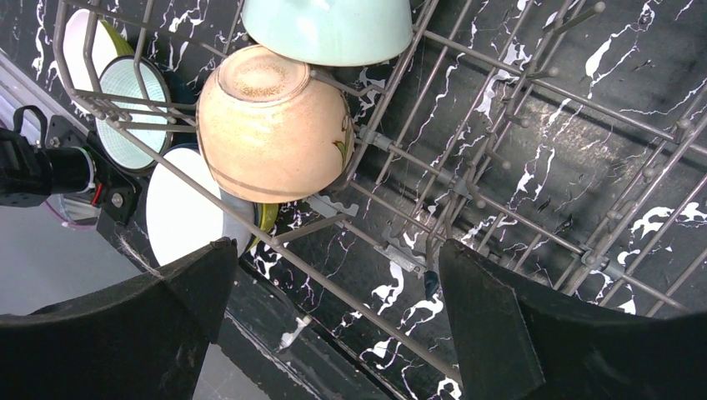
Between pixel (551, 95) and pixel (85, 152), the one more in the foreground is pixel (551, 95).
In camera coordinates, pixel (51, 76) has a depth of 523 mm.
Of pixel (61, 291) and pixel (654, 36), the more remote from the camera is pixel (61, 291).
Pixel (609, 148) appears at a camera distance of 267 mm.
